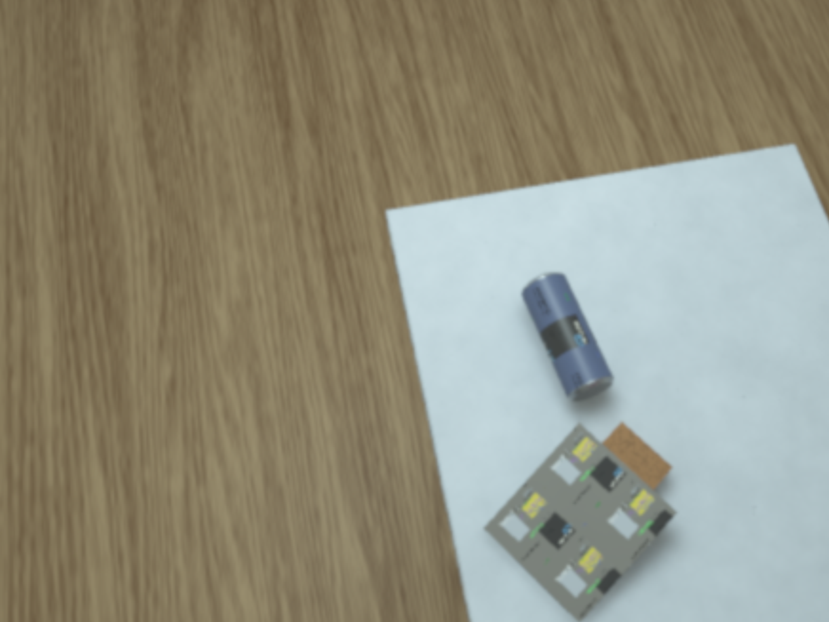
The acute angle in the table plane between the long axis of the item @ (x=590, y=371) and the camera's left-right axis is 70°.
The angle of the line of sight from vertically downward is 23°.
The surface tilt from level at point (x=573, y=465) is 15°.
